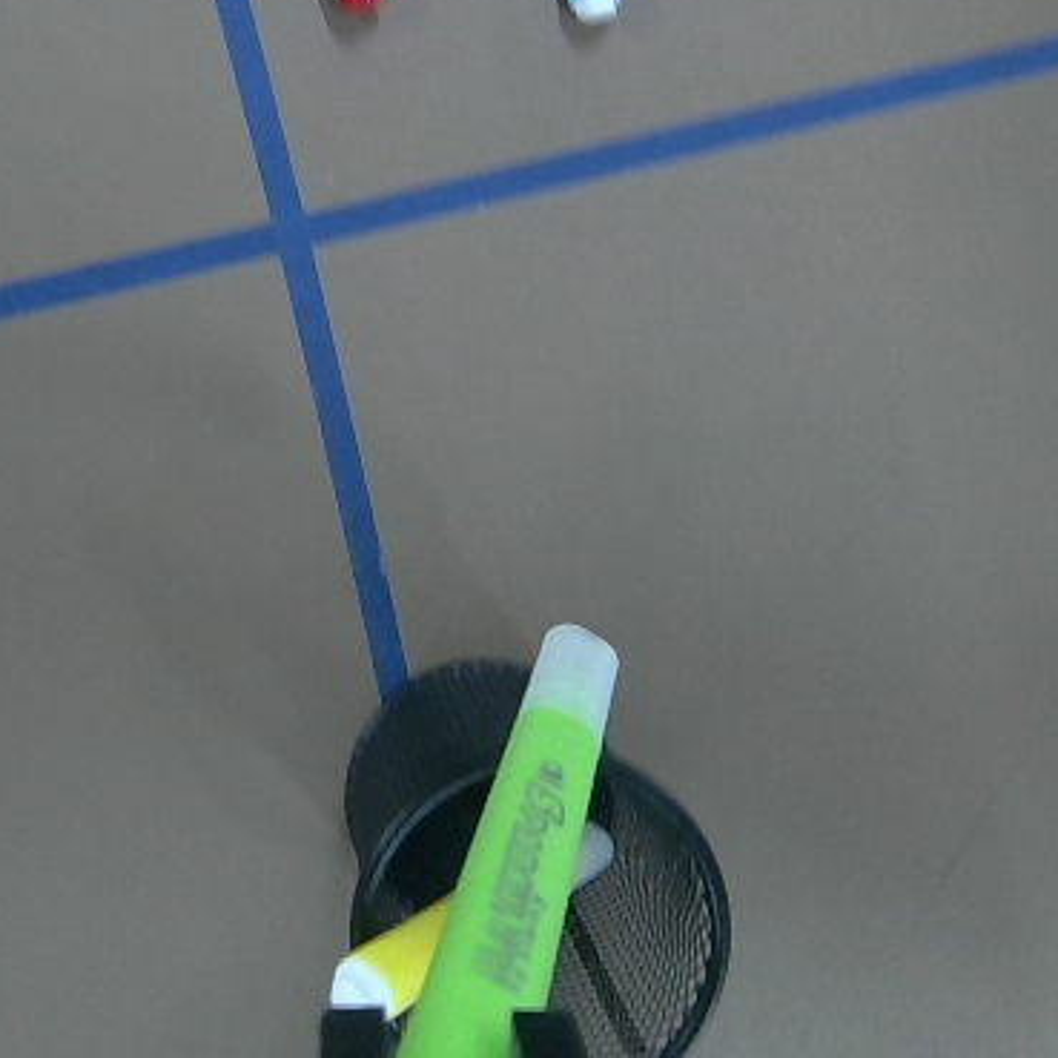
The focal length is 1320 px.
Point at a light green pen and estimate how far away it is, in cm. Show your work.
Location: (494, 956)
Edges: (473, 836), (571, 870)
Size in pixels = sqrt((571 - 473)^2 + (870 - 836)^2) = 104 px
True size: about 1.6 cm
Depth = focal length * true size / size in pixels = 1320 * 1.6 / 104 = 20.3 cm
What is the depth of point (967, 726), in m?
0.42
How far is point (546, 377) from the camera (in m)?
0.42
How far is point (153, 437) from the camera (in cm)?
41.8
